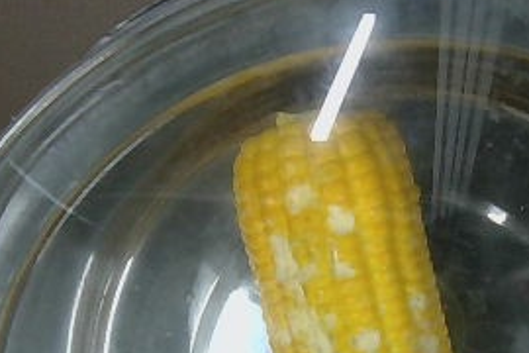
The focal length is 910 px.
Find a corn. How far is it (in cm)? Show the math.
Pixel: (330, 220)
Opposite edges: (258, 283), (426, 246)
Size in the image = √((426 − 258)² + (283 − 246)²) = 172 px
Real size ≈ 4.7 cm
Depth = focal length × real size / size in the image = 910 × 4.7 / 172 = 24.9 cm
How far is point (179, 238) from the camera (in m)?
0.267
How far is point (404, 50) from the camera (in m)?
0.216
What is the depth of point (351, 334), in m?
0.239
